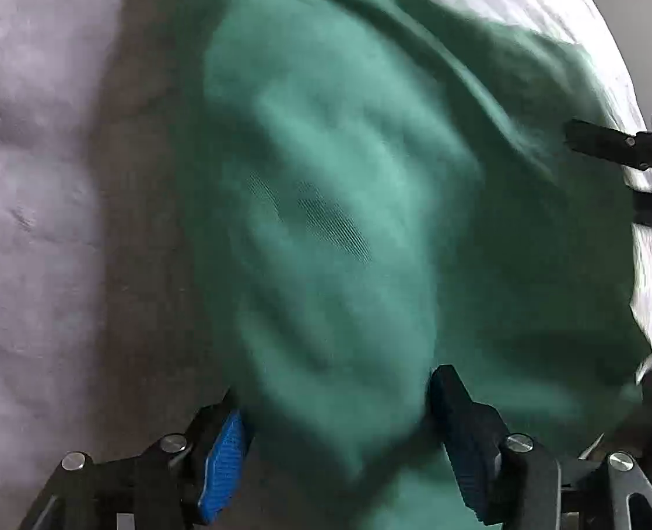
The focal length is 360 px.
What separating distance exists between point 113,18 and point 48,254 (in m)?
0.121

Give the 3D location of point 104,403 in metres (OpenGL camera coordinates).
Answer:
(-0.096, -0.057, -0.124)

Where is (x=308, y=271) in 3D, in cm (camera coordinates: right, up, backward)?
(-0.5, -0.2, -9.8)

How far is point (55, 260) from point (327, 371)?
0.120 meters

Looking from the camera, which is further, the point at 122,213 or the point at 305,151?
the point at 122,213

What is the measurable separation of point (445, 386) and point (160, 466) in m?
0.084

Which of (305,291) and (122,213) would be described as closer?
(305,291)

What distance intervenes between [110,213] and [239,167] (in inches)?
2.80

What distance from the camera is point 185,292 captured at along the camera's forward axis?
0.140 m

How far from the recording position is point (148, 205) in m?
0.135

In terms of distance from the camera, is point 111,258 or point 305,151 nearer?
point 305,151

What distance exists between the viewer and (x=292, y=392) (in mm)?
98

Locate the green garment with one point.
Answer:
(356, 208)

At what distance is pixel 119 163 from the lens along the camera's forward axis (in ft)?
0.431

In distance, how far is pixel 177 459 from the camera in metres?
0.072

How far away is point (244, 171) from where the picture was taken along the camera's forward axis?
10.0 centimetres

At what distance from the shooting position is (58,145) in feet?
0.393

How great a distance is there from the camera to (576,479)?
57 millimetres
